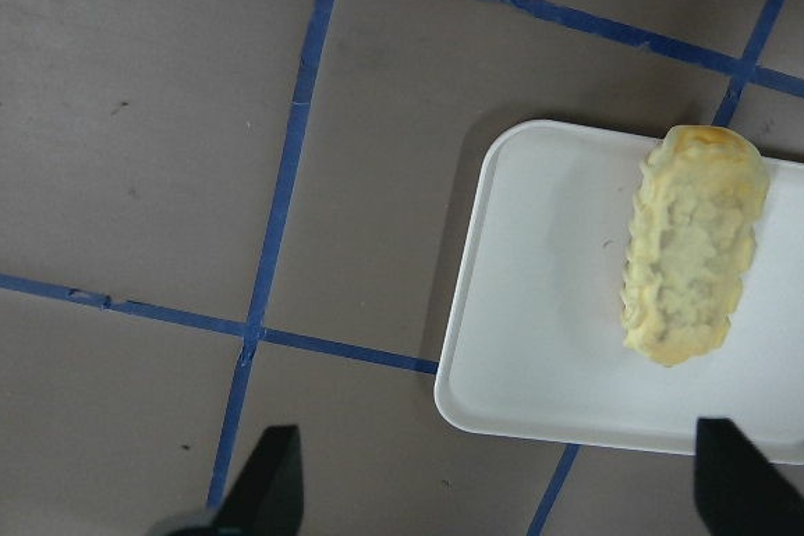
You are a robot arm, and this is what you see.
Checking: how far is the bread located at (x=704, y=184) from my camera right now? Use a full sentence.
From where the picture was taken, the bread located at (x=704, y=184) is about 33.7 centimetres away.
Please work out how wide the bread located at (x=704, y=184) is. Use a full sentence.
The bread located at (x=704, y=184) is approximately 6.7 centimetres in width.
